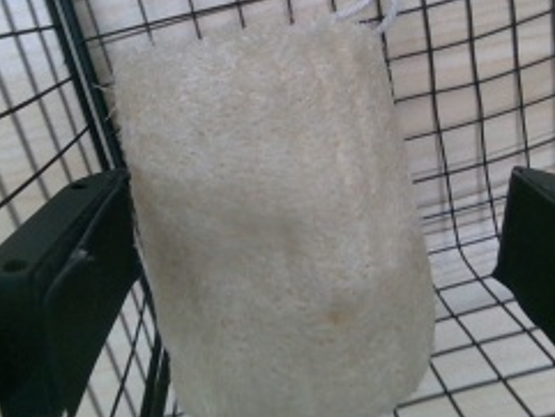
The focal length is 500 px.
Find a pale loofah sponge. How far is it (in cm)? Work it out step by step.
Pixel: (289, 263)
Edge pixels: (146, 259), (412, 202)
Apparent size = sqrt((412 - 146)**2 + (259 - 202)**2) = 272 px
Actual size ~ 5.3 cm
Distance from the camera = focal length * actual size / apparent size = 500 * 5.3 / 272 = 9.7 cm
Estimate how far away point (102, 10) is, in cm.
13.6
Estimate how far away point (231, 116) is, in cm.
8.5
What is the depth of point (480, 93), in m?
0.152
